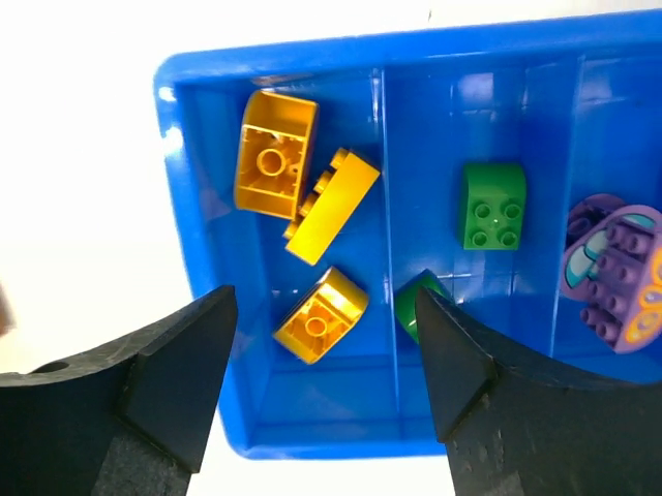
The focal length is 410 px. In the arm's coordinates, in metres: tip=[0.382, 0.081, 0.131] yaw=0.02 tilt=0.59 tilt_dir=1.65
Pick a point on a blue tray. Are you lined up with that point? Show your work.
Blue tray: at (310, 47)
Spot straight below the gripper: (336, 241)
Error right in the picture ≈ -0.006 m
Error up in the picture ≈ 0.088 m
Picture right, in the arm's axes = (cos(yaw), sin(yaw)) = (cos(0.02), sin(0.02)) = (1.000, 0.020)
Picture up, in the arm's axes = (-sin(yaw), cos(yaw)) = (-0.020, 1.000)
Move = error right * picture right + error up * picture up = -0.006 * (1.000, 0.020) + 0.088 * (-0.020, 1.000) = (-0.008, 0.088) m
Goal = tip + move = (0.382, 0.081) + (-0.008, 0.088) = (0.374, 0.169) m
Length of the move = sqrt((-0.008)^2 + 0.088^2) = 0.088 m
Lined up (within 0.02 m)? 0.088 >= 0.02, so no
